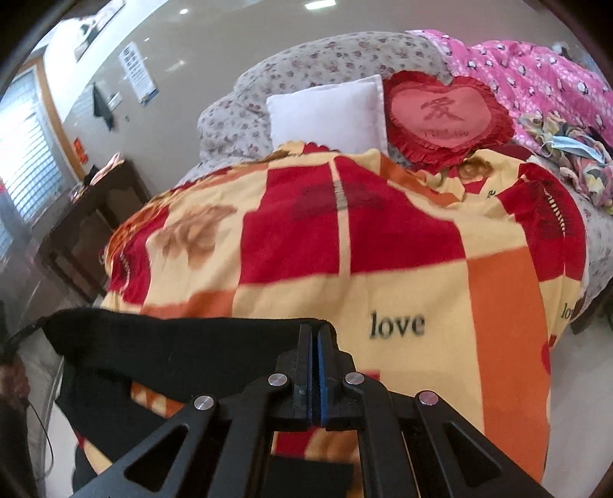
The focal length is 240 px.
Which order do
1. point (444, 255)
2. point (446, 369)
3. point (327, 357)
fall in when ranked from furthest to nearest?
point (444, 255) > point (446, 369) > point (327, 357)

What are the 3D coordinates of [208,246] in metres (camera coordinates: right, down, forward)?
(-0.146, -0.036, 0.324)

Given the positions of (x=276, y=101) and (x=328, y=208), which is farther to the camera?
(x=276, y=101)

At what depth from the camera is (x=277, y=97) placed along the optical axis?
68.7 cm

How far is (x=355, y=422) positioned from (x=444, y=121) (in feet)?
2.425

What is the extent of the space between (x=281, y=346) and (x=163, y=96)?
161.8cm

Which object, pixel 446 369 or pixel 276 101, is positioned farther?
pixel 276 101

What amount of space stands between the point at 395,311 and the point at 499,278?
0.118 metres

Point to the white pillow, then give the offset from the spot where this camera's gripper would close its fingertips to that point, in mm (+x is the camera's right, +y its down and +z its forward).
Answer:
(329, 110), offset (65, -532, 478)

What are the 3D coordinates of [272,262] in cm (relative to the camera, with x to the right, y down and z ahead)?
(-4.1, -1.0, 27.3)

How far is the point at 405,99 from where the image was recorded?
55.7 centimetres

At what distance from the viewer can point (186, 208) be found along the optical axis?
0.462 meters

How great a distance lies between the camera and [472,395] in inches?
5.65

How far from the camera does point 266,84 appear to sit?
0.681 meters

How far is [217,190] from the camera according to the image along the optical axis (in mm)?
459

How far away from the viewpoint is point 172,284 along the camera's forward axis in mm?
344

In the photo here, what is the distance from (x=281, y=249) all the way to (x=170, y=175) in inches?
63.26

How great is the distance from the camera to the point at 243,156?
0.830 metres
